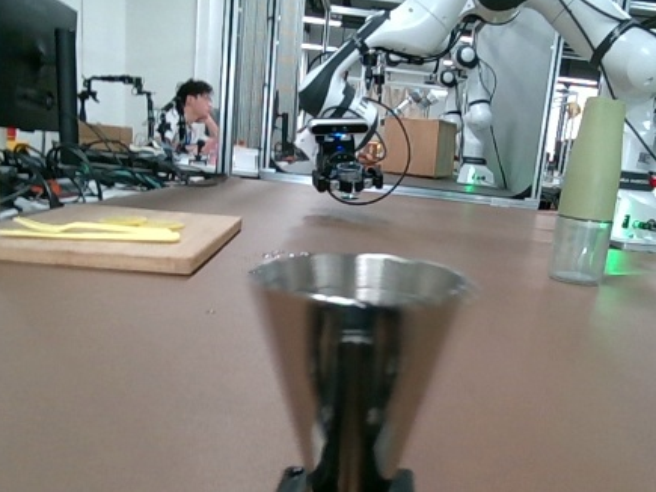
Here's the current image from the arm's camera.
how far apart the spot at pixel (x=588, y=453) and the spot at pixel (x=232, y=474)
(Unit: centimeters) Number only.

18.1

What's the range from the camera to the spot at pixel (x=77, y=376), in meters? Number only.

0.340

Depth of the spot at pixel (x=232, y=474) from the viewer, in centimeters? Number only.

25.2

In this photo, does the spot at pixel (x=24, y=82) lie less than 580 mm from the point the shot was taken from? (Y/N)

N

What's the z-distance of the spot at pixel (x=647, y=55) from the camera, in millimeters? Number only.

994

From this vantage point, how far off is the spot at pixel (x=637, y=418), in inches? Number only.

13.0

